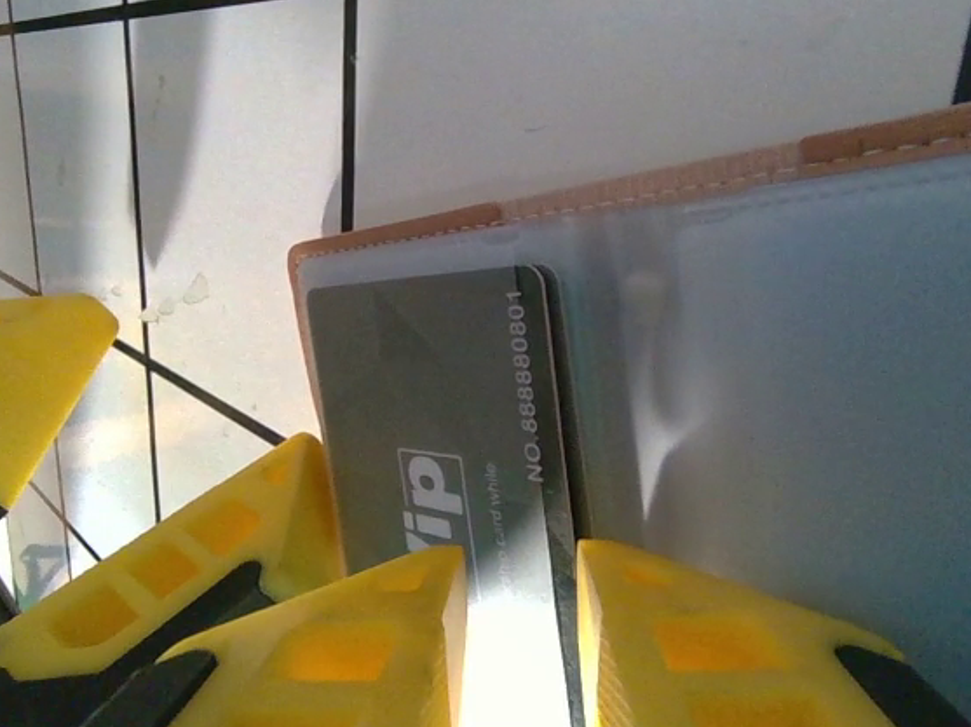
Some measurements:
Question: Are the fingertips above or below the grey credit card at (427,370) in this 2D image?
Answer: Below.

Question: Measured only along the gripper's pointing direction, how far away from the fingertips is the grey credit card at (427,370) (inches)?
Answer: Approximately 0.9 in.

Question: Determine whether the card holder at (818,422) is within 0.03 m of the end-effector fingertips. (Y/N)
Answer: N.

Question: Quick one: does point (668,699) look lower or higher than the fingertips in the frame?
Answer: Lower.

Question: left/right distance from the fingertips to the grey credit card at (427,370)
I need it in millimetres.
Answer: 14 mm left.

